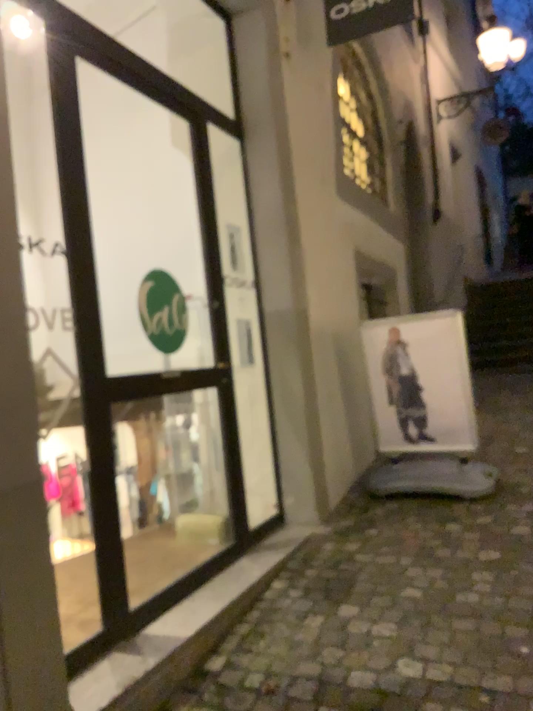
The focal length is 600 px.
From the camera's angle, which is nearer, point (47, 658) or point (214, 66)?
point (47, 658)

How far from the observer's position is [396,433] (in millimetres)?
4043

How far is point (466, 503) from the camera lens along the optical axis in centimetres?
354

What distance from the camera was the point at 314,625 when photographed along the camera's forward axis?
242 centimetres

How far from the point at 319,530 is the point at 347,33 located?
313 cm

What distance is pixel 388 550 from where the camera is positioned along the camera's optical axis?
3.05 metres

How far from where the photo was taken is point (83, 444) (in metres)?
2.19

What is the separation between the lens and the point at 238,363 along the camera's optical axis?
3.65 m

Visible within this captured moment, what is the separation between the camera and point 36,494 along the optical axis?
1.62 m

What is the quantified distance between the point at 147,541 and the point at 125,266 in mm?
2202

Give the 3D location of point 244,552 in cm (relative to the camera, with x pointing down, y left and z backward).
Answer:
(106, 11, -309)

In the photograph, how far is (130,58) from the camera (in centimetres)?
272

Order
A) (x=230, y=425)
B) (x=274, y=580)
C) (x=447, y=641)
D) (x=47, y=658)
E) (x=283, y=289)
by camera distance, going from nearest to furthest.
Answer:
(x=47, y=658)
(x=447, y=641)
(x=274, y=580)
(x=230, y=425)
(x=283, y=289)

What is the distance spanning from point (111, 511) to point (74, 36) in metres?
1.89

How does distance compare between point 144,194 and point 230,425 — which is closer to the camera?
point 230,425

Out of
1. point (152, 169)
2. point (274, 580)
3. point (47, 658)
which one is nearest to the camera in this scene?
point (47, 658)

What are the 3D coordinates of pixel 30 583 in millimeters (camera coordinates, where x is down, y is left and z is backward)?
(632, 631, -1604)

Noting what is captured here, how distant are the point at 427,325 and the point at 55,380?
2.42m

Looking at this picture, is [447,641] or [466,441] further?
[466,441]

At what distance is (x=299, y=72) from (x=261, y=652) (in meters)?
3.65

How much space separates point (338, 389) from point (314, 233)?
1.13m

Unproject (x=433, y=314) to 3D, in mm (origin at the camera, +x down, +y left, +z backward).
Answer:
(-215, -1063, -3781)

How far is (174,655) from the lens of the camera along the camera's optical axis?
2.15m
